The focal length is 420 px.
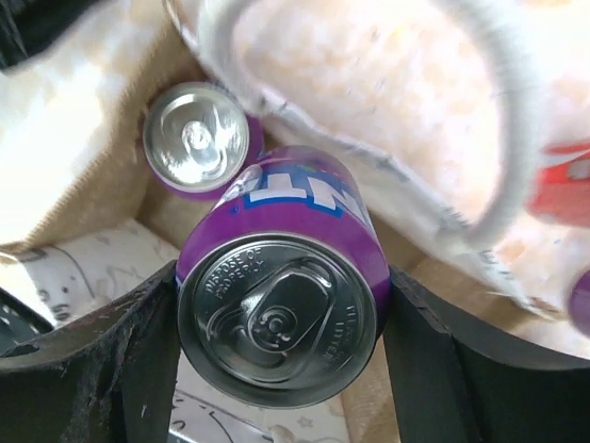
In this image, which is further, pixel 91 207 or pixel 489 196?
pixel 489 196

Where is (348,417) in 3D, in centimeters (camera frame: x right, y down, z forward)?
(3.1, 11.5, 24.4)

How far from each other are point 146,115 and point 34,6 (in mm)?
61

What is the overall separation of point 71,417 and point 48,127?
318 millimetres

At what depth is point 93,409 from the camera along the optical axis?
7.1 centimetres

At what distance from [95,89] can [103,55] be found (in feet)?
0.088

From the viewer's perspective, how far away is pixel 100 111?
32.1cm

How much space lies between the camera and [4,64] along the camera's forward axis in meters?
0.168

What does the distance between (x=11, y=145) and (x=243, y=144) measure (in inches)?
8.76

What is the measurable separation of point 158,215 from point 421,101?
0.226 m

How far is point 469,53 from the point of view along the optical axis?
12.92 inches

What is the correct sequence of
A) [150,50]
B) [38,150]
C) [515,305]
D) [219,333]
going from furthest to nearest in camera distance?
[38,150]
[515,305]
[150,50]
[219,333]

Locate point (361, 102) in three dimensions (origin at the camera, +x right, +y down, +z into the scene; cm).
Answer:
(5.3, -9.4, 32.9)

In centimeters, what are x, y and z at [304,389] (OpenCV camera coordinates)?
(0.3, 4.8, 12.1)

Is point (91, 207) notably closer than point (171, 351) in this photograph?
No

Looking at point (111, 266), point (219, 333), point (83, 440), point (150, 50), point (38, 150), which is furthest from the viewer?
point (38, 150)

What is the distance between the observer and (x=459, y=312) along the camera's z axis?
3.85 inches

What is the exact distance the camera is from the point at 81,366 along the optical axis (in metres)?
0.068

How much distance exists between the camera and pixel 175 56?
186 millimetres

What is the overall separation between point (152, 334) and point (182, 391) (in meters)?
0.120

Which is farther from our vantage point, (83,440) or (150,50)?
(150,50)

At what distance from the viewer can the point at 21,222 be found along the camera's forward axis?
0.326 m

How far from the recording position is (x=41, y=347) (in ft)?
0.253
